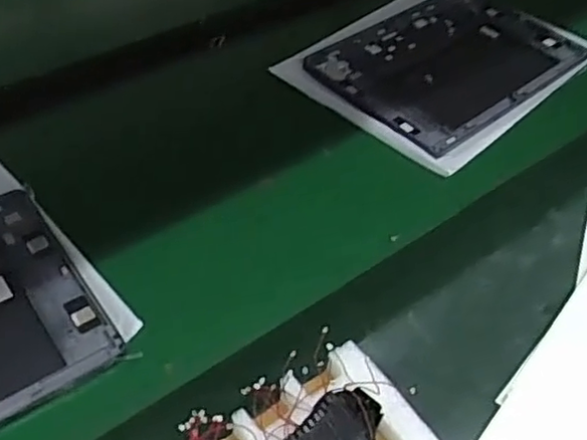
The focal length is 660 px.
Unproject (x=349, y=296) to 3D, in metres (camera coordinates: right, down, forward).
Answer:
(0.037, 0.051, 0.446)

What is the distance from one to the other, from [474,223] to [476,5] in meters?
0.330

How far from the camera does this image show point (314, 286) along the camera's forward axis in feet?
1.522

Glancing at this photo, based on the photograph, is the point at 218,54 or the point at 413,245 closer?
the point at 413,245

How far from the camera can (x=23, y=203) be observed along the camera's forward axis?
1.591 feet

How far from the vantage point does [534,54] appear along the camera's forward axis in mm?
666

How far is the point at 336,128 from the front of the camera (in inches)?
22.65

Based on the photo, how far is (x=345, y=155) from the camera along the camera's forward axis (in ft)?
1.829

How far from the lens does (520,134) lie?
57.7 centimetres

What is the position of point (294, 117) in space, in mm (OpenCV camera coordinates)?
(0, -89, 576)

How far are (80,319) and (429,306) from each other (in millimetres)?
231

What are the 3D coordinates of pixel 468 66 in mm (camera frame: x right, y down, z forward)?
(170, -149, 649)

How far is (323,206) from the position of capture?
524 mm

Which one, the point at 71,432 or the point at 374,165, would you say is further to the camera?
the point at 374,165

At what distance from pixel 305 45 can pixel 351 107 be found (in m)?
0.097

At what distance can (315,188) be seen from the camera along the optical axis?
535 mm

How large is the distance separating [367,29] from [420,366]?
0.379m

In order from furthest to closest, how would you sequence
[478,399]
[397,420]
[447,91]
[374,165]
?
1. [447,91]
2. [374,165]
3. [478,399]
4. [397,420]

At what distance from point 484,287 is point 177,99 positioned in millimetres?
301

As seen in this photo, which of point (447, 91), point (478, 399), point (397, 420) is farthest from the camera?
point (447, 91)

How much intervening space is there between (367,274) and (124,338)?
170mm

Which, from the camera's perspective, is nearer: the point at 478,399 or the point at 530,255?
the point at 478,399

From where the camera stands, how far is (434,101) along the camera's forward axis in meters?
0.609
